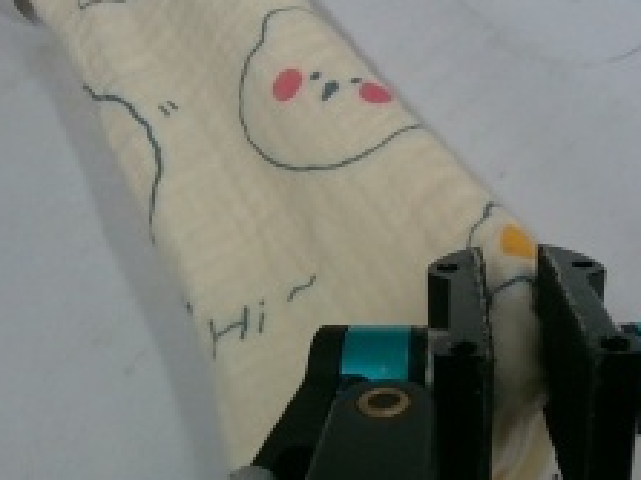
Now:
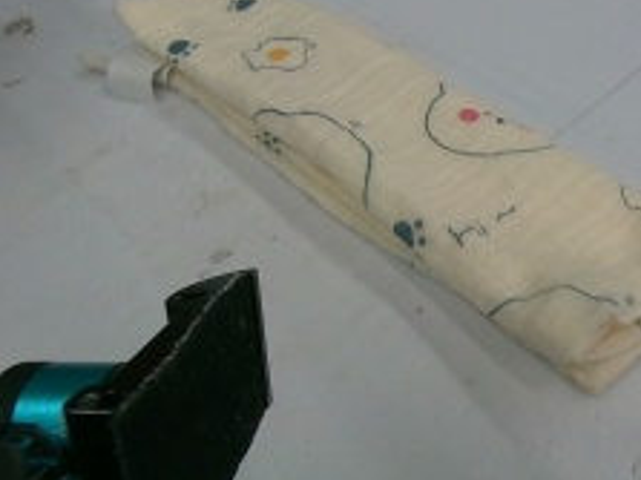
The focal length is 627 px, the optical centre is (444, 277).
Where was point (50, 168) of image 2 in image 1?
[27, 42]
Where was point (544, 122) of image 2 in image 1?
out of view
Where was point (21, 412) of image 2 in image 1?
on the gripper
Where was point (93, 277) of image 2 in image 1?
[55, 187]
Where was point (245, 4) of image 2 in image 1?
out of view
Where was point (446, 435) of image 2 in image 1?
hidden
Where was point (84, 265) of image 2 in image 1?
[47, 172]
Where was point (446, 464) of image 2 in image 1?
out of view
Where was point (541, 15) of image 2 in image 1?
out of view
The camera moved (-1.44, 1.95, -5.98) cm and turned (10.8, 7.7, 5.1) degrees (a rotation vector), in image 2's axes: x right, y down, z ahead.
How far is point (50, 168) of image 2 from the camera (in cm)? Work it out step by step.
In image 1: (27, 42)
Lens distortion: small
Corrected for the turn = (27, 42) rotated by (-10.8, -7.7, -5.1) degrees = (-98, 195)
Disparity in x = -98 - 50 = -148 px
Pixels from centre = -98 - 444 = -542 px
Depth = (focal length × move right - pixels from centre × move ahead) / disparity = (627 × (-1.44) - (-542) × (-5.98)) / (-148) = (-902.88 - 3241.16) / (-148) = -4144.04 / (-148) = 28.0 cm
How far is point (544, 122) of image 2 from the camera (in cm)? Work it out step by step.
In image 1: out of view, so can't triangulate
Depth by eye ≈ 25.9 cm
